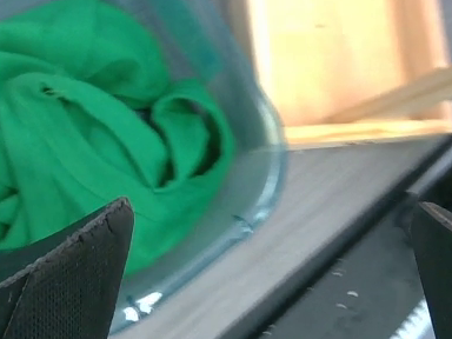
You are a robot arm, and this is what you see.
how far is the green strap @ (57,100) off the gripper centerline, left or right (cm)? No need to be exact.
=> Left by 15 cm
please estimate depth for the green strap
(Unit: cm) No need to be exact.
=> 31 cm
